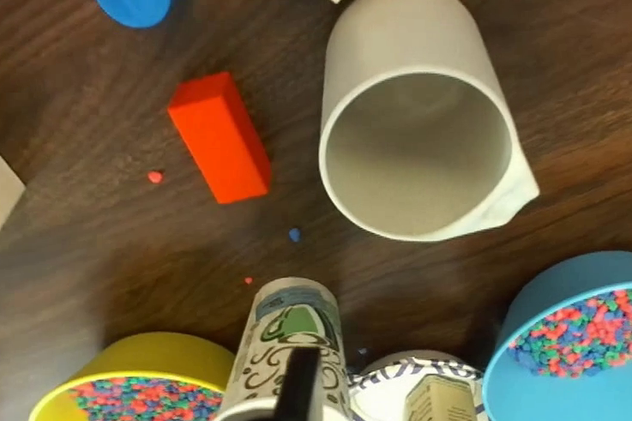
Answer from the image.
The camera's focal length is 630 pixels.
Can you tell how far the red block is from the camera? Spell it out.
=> twelve inches
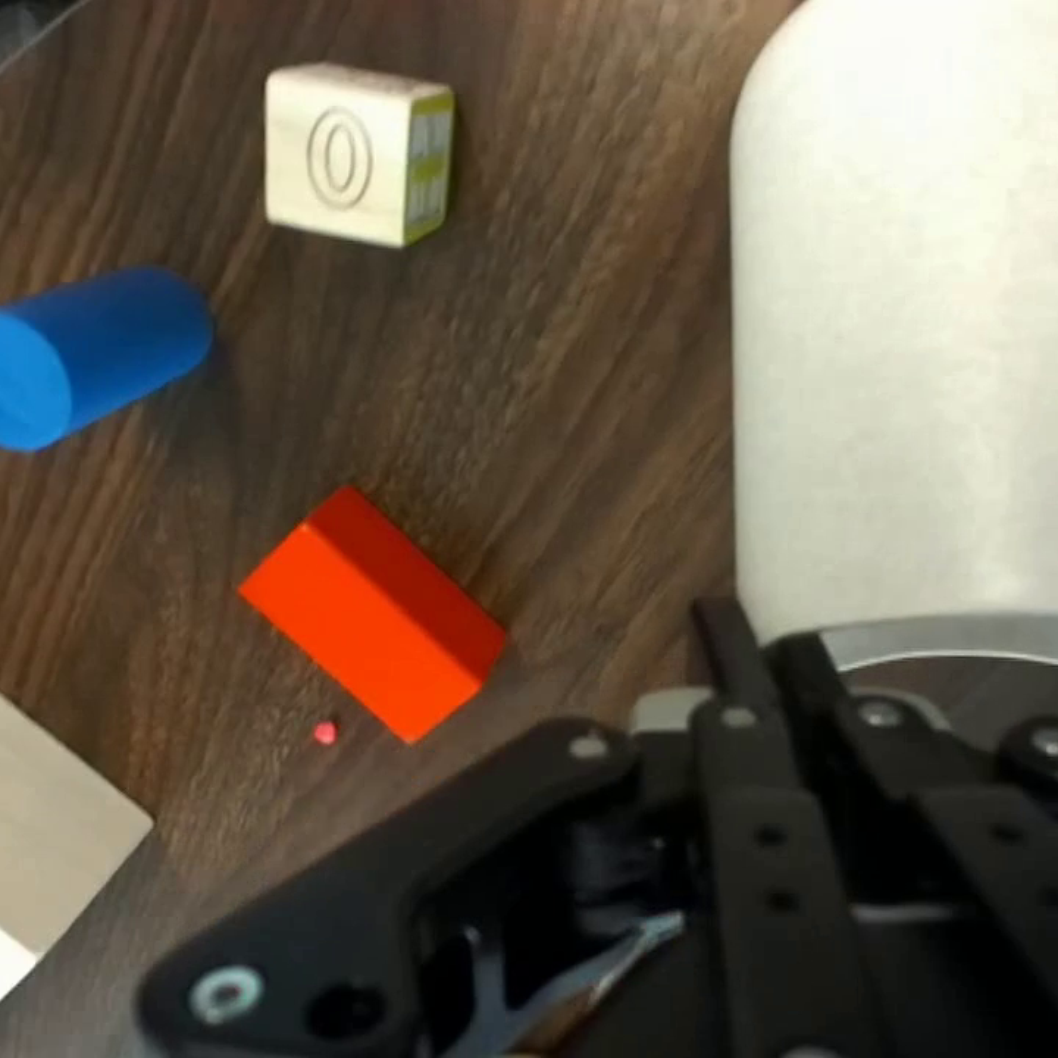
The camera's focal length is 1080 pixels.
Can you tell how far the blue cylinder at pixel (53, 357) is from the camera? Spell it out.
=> nine inches
